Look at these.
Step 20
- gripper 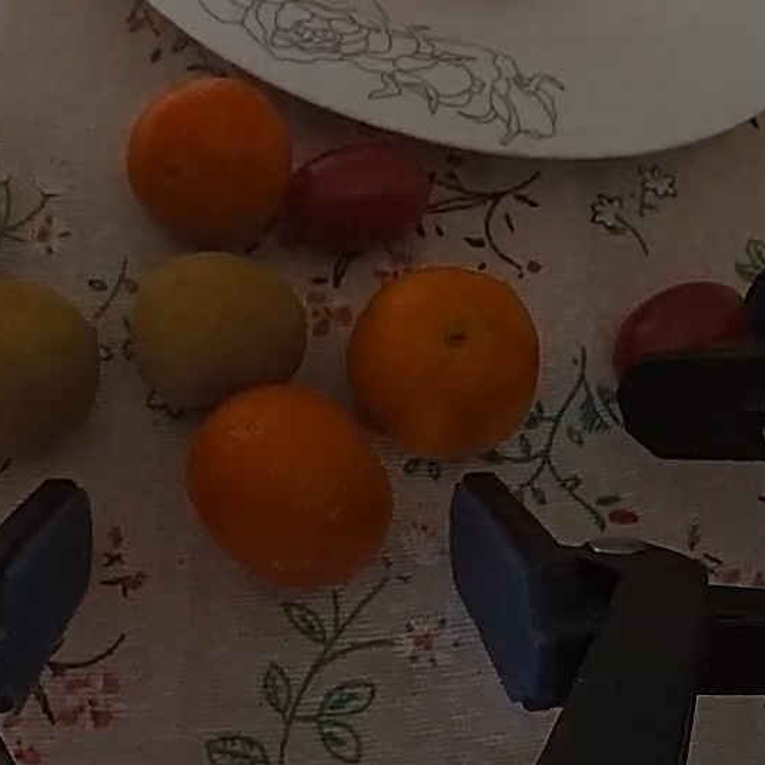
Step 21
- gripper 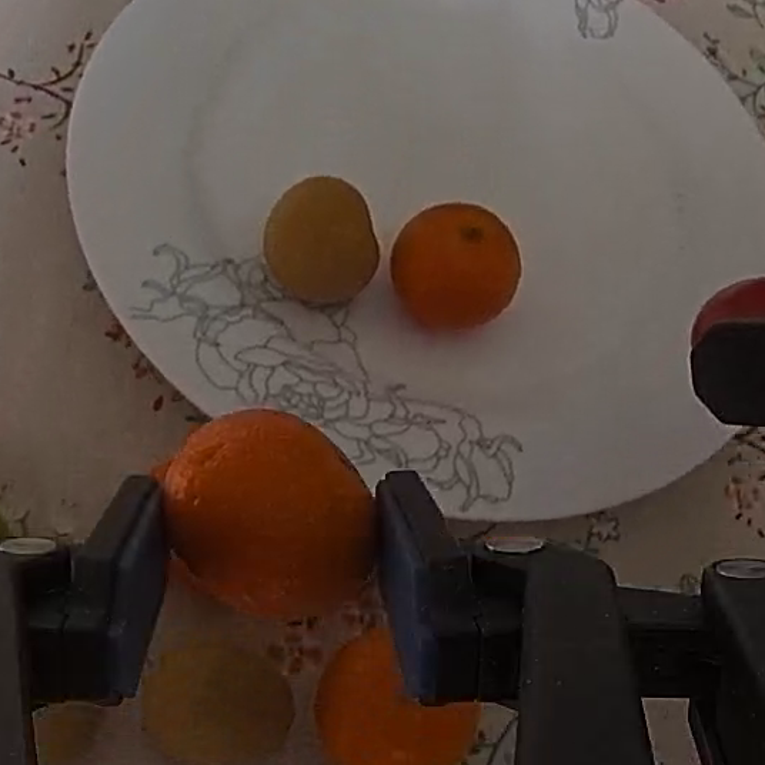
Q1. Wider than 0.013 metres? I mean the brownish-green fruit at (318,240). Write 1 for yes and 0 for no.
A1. 1

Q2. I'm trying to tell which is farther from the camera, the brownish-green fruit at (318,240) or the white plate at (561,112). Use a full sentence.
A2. In terms of distance to the camera, between the brownish-green fruit at (318,240) and the white plate at (561,112) the larger belongs to the white plate.

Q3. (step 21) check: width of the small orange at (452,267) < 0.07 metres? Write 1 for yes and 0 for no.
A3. 1

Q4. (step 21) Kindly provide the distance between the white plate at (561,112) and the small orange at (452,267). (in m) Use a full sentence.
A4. distance from the white plate at (561,112) to the small orange at (452,267) is roughly 0.092 metres

